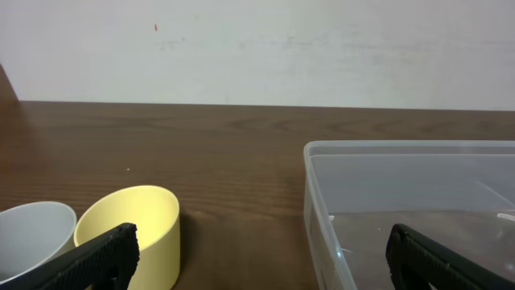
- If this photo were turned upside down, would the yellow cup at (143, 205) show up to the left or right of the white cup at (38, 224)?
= left
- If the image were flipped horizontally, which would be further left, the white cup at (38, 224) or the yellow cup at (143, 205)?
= the yellow cup
